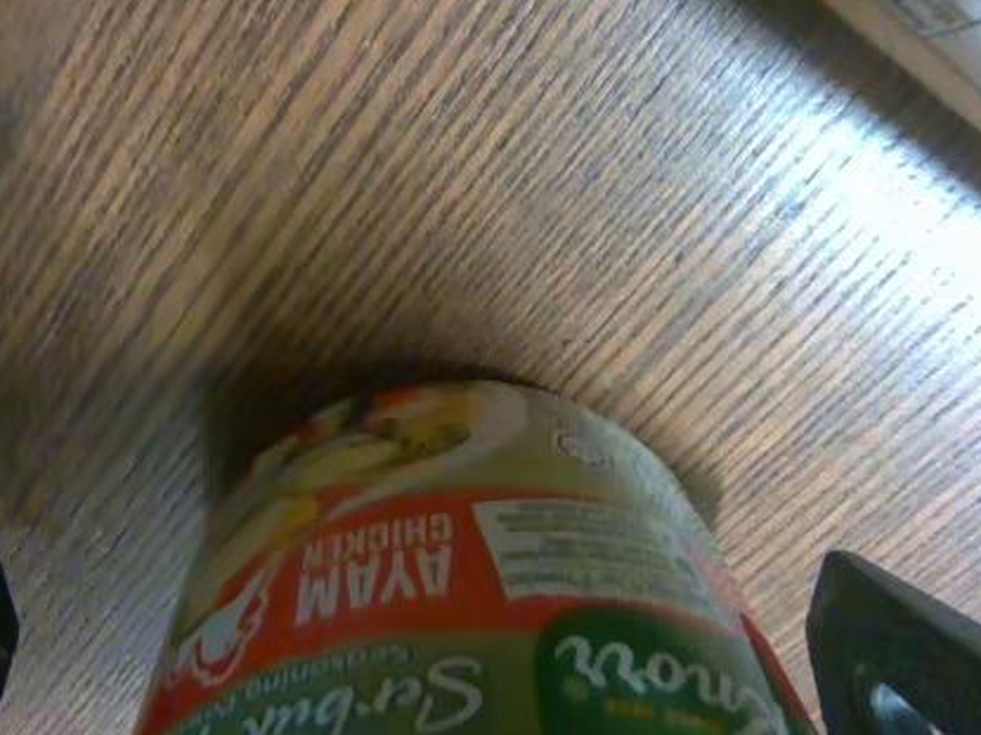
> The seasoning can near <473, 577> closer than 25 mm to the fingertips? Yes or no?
no
